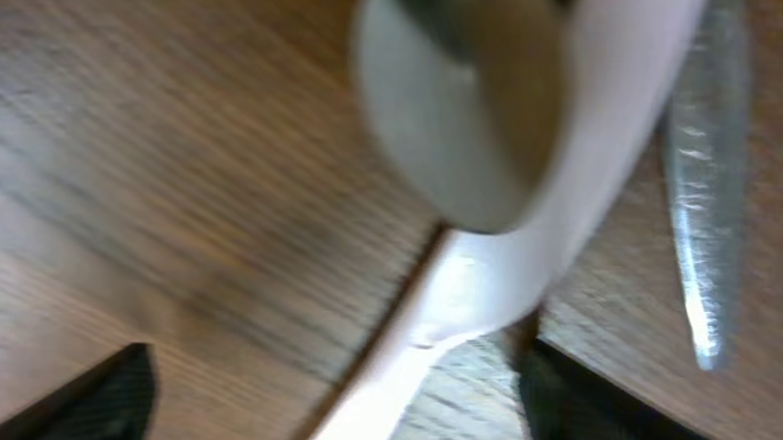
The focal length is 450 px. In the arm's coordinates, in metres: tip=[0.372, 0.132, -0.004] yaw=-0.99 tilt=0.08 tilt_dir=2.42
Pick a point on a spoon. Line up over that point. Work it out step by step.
Spoon: at (488, 276)
Where the gripper would land: (337, 347)
Offset right in the image ≈ 0.029 m
Offset up in the image ≈ 0.023 m
Image right, in the arm's axes = (cos(yaw), sin(yaw)) = (cos(-0.99), sin(-0.99)) = (0.549, -0.836)
Image up, in the arm's axes = (-sin(yaw), cos(yaw)) = (0.836, 0.549)
Move = offset right × image right + offset up × image up = 0.029 × (0.549, -0.836) + 0.023 × (0.836, 0.549) = (0.035, -0.012) m
Goal = tip + move = (0.372, 0.132) + (0.035, -0.012) = (0.407, 0.120) m
Length of the move = √(0.035² + (-0.012)²) = 0.037 m
Lined up before the move (within 0.02 m)? 0.037 ≥ 0.02, so no
